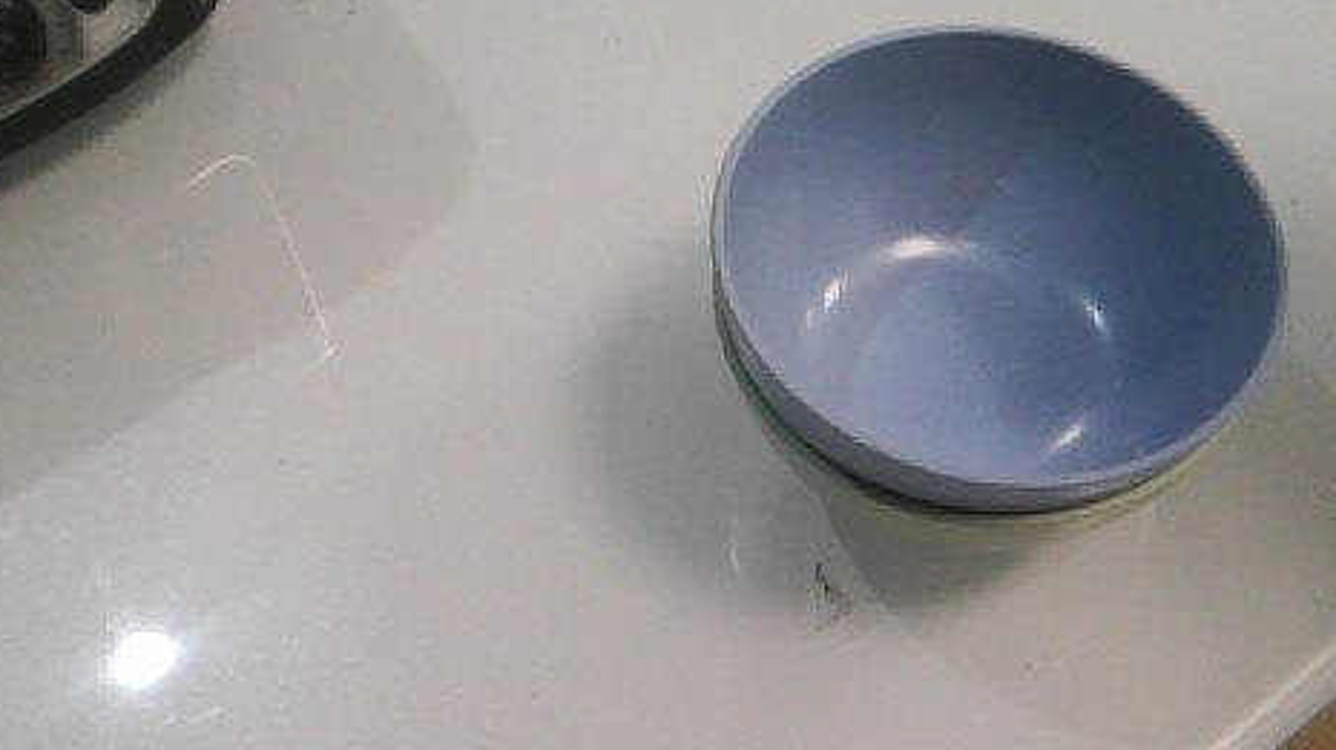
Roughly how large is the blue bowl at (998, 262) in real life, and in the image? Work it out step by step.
Physical span ≈ 12.8 cm
Edges: (716, 270), (1282, 270)
Span in pixels = 1282 - 716 = 566 px
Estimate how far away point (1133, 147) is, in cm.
35.7
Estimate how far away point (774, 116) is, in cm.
34.2
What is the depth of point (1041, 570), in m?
0.37
